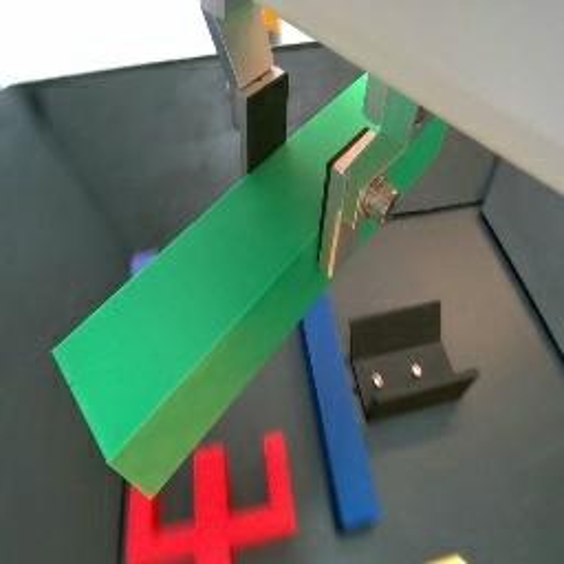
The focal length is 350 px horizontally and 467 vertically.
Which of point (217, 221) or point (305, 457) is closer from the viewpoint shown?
point (217, 221)

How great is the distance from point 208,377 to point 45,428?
0.286m

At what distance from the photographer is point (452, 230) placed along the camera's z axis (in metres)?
0.539

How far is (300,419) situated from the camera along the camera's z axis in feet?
1.316

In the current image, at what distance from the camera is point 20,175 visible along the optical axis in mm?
406

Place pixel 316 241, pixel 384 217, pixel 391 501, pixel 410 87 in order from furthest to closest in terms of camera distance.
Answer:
pixel 391 501, pixel 316 241, pixel 384 217, pixel 410 87

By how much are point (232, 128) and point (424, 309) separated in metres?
0.322

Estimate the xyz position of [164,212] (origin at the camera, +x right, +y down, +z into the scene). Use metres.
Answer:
(-0.161, -0.078, 0.500)

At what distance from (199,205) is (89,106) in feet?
0.584

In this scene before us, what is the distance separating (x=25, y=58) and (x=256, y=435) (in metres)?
0.876

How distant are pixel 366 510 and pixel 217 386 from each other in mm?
253

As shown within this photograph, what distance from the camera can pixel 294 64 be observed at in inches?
19.78

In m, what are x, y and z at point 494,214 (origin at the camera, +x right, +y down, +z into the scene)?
(0.339, -0.081, 0.529)

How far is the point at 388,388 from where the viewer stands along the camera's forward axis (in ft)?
1.348

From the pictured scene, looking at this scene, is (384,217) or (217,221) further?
(217,221)

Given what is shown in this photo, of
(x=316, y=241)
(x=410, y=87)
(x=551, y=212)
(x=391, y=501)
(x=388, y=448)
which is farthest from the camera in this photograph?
(x=551, y=212)

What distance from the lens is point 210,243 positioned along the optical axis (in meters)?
0.143

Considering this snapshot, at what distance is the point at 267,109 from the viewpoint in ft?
0.505

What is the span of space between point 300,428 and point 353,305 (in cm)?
15.1

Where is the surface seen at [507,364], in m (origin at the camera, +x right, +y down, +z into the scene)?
(0.294, 0.076, 0.432)

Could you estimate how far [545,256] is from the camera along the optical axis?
0.453m

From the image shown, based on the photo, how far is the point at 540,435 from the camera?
0.391 m
